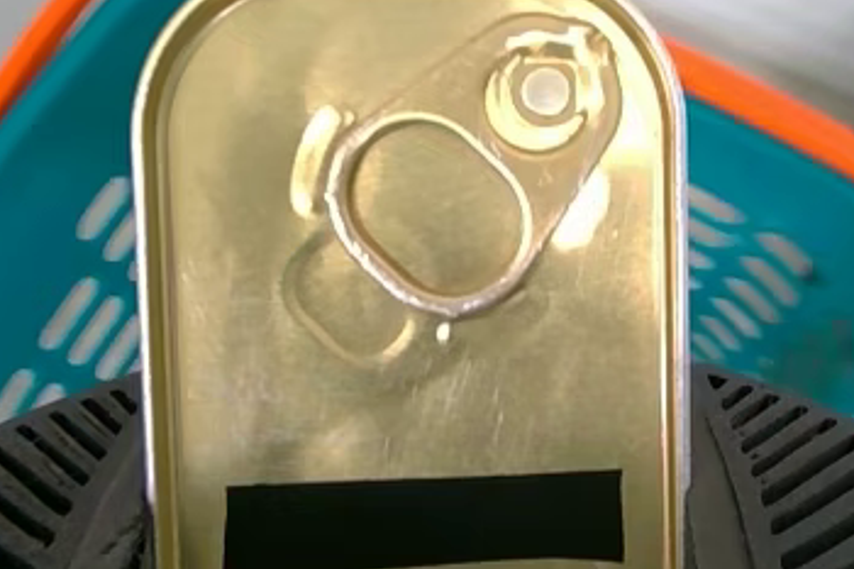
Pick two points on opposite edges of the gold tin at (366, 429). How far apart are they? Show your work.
Real size: about 5.5 cm
Edge pixels: (151, 432), (683, 425)
Size in pixels = sqrt((683 - 151)^2 + (432 - 425)^2) = 532 px
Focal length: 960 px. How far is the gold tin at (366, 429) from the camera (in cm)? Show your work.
Distance = focal length * real size / size in pixels = 960 * 5.5 / 532 = 9.9 cm
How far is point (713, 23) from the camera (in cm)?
47.1
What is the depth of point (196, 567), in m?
0.098
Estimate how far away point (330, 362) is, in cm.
9.9
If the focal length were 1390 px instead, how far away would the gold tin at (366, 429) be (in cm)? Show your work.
Distance = focal length * real size / size in pixels = 1390 * 5.5 / 532 = 14.4 cm
